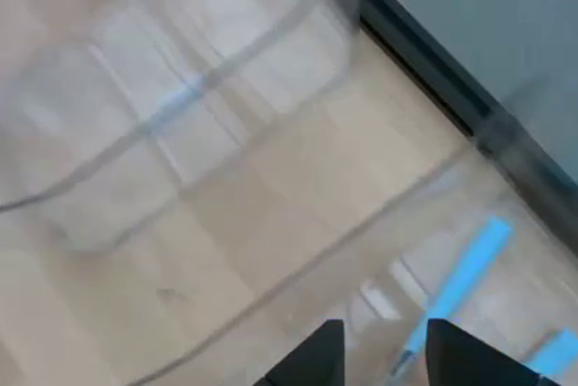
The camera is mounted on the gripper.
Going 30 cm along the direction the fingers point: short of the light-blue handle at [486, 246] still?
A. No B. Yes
A. No
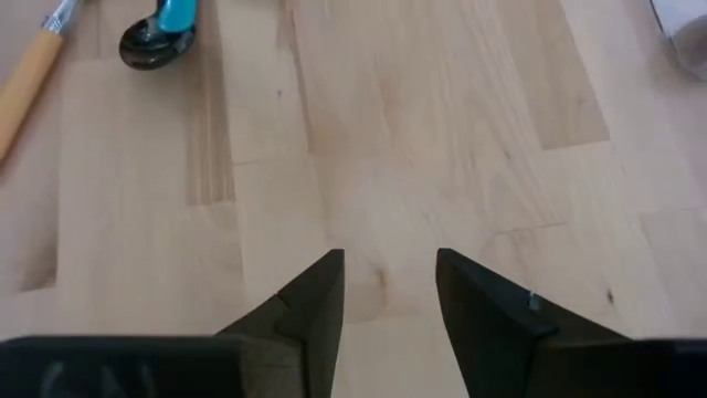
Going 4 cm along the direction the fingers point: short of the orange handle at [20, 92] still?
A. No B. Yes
B. Yes
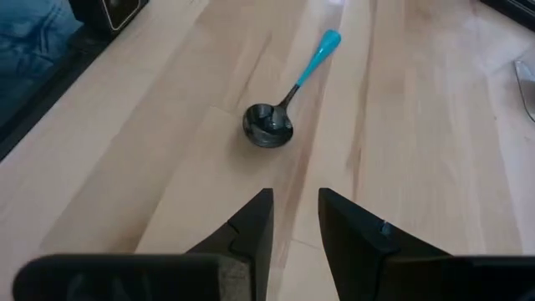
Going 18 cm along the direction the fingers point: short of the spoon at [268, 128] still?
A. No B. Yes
A. No
